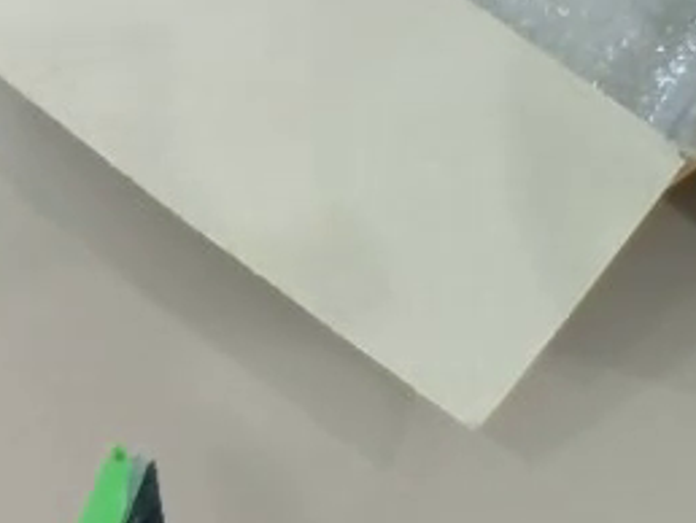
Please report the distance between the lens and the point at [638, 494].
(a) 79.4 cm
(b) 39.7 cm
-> (b)
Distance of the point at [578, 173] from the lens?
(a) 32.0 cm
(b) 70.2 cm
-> (a)
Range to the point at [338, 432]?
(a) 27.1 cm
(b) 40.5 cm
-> (b)
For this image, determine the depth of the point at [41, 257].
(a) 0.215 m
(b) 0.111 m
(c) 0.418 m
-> (c)
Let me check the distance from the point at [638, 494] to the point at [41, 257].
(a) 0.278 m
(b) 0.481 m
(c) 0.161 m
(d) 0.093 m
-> (a)
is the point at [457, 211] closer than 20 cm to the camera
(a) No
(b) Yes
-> (a)
